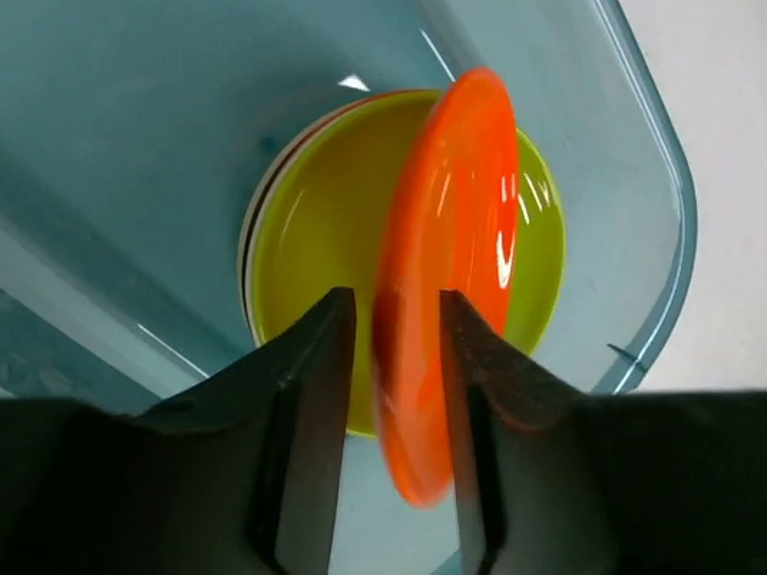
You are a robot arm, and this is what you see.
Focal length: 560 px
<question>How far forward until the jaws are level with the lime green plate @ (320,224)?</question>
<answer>5.7 cm from the fingertips.</answer>
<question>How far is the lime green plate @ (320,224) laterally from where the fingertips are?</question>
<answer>It comes to 3.1 cm to the left.</answer>
